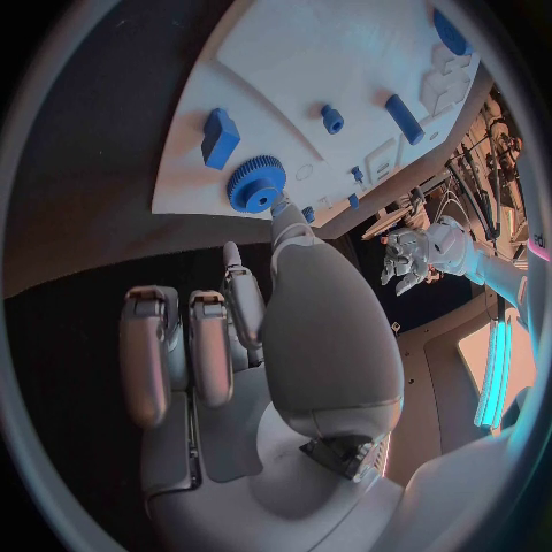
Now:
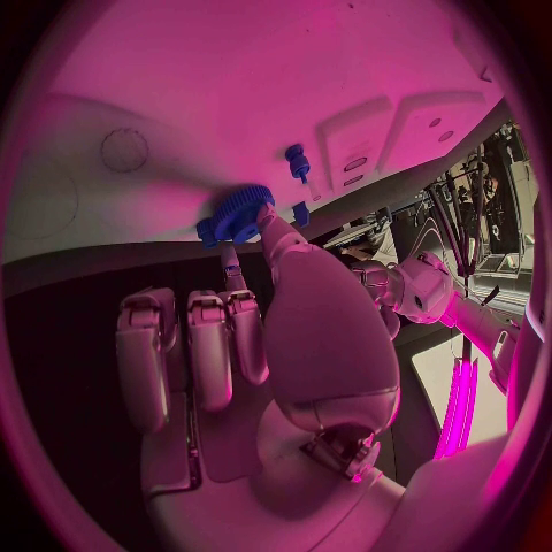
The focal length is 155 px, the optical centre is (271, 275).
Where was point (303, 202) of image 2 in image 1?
[354, 194]
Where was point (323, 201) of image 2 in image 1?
[366, 192]
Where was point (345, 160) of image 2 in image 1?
[377, 167]
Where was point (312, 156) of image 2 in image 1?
[361, 169]
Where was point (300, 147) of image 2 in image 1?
[357, 167]
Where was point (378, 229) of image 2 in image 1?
[413, 212]
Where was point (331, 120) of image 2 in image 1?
[370, 154]
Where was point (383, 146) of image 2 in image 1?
[396, 155]
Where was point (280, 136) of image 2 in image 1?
[351, 164]
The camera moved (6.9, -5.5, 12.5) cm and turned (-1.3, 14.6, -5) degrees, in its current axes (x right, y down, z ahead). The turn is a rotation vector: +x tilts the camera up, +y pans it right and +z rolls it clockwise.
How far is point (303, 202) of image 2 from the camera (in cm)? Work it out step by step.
Match in image 1: (354, 194)
Lens distortion: too large to triangulate
Depth by eye ≈ 19.4 cm
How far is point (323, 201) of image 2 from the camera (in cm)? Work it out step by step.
Match in image 1: (366, 192)
Lens distortion: too large to triangulate
Depth by eye ≈ 21.8 cm
